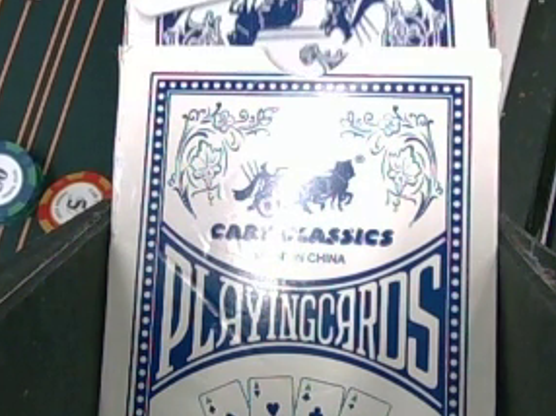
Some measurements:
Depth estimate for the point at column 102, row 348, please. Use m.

0.129 meters

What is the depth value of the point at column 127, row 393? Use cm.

12.9 centimeters

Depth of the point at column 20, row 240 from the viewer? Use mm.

412 millimeters

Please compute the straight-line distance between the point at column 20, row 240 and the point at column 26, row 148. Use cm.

4.8 centimeters

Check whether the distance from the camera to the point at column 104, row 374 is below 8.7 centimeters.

No

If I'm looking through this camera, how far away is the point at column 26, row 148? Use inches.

16.4 inches

